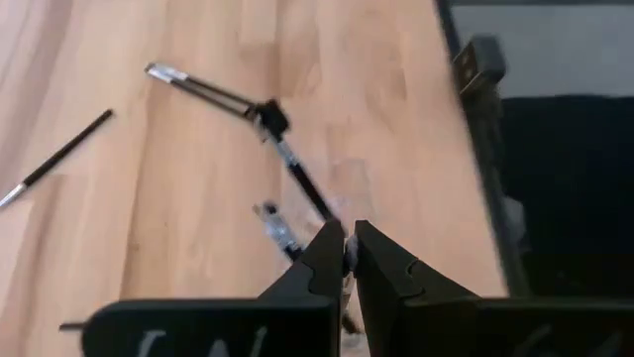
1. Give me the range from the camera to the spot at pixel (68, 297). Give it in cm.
Somewhere near 27 cm.
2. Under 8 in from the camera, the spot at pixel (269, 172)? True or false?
false
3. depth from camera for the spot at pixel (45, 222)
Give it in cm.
The camera is 29 cm from the spot at pixel (45, 222).
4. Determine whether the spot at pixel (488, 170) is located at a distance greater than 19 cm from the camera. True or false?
true
